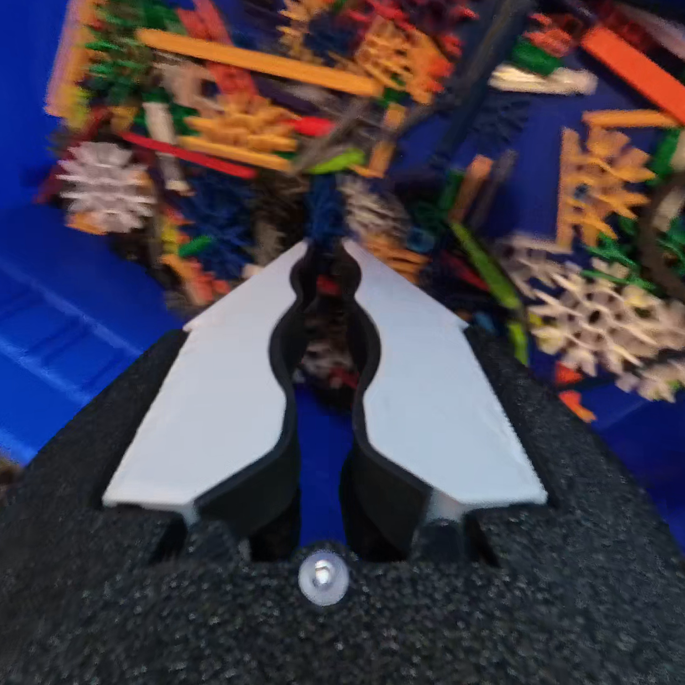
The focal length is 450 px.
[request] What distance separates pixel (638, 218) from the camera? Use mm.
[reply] approximately 133 millimetres
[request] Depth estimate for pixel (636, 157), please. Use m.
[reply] approximately 0.129 metres
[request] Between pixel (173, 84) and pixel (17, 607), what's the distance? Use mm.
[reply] approximately 167 millimetres
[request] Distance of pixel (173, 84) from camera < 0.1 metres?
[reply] no
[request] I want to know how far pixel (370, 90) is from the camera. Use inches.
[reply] approximately 5.3 inches
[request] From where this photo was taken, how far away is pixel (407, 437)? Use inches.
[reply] approximately 2.9 inches
